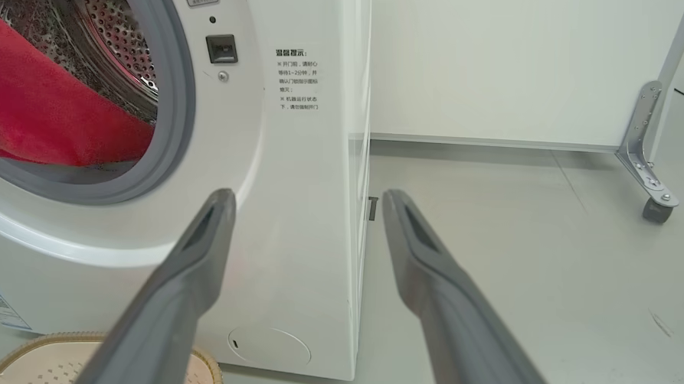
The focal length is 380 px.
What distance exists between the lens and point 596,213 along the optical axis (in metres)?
0.817

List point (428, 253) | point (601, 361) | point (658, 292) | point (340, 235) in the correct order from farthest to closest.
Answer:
point (658, 292) > point (601, 361) > point (340, 235) > point (428, 253)

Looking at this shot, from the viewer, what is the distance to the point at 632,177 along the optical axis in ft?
2.994

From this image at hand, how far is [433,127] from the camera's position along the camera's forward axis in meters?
0.905

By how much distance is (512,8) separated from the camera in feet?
2.357

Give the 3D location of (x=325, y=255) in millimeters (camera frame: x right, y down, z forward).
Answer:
(-16, 59, 356)

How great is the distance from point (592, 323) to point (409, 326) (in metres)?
0.274

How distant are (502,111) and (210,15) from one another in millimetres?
757

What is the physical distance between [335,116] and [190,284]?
0.210 m

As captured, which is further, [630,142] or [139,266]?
[630,142]

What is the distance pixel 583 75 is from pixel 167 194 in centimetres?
81.4

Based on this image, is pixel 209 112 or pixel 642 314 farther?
pixel 642 314

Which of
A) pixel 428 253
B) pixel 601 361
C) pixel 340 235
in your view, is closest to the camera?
pixel 428 253

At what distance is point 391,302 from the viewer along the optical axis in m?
0.634

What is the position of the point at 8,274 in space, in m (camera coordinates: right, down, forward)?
(-0.436, 0.112, 0.443)

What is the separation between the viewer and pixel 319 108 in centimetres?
26.3

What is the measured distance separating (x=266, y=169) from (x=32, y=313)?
1.561ft

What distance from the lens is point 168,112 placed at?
289 millimetres

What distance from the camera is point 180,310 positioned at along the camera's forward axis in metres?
0.066

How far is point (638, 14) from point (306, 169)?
754 mm

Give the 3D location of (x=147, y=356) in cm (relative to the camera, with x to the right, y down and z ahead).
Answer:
(-3.0, 2.6, 5.7)

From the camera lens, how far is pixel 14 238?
395 millimetres

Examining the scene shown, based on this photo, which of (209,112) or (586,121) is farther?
(586,121)
